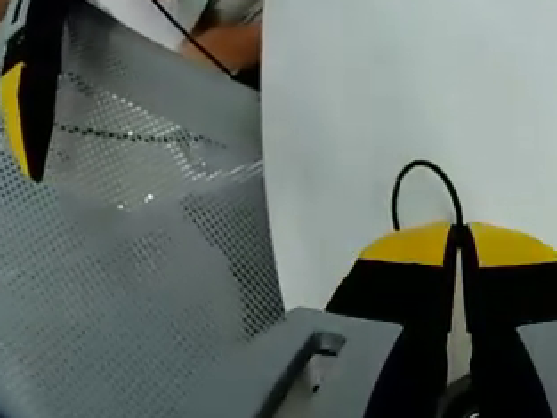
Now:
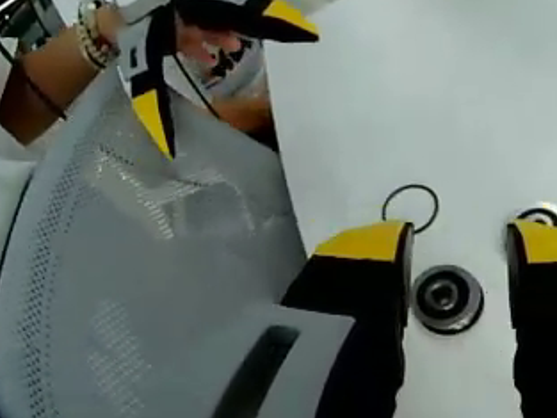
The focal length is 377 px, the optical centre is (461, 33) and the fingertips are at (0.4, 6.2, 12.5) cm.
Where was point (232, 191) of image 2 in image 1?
[190, 144]
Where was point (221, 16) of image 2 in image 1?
out of view
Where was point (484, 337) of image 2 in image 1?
out of view
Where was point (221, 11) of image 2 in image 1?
out of view
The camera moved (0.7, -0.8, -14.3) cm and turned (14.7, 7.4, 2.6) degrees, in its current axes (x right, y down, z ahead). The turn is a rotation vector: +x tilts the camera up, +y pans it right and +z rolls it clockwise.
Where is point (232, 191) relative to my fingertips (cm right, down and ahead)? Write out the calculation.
In image 1: (190, 144)
Lens distortion: too large to triangulate
Depth ≈ 25.7 cm
Right of the camera ≈ -19.5 cm
Down from the camera ≈ 13.4 cm
Offset = (right, down, depth) - fingertips = (-19.5, 13.4, 25.7) - (0.4, 6.2, 12.5) = (-19.9, 7.2, 13.2) cm
Between the fingers? no
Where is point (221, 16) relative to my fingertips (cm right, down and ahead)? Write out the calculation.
In image 1: out of view, so can't triangulate
Depth ≈ 25.0 cm
Right of the camera ≈ -18.6 cm
Down from the camera ≈ -1.3 cm
Offset = (right, down, depth) - fingertips = (-18.6, -1.3, 25.0) - (0.4, 6.2, 12.5) = (-19.0, -7.5, 12.5) cm
Between the fingers? no
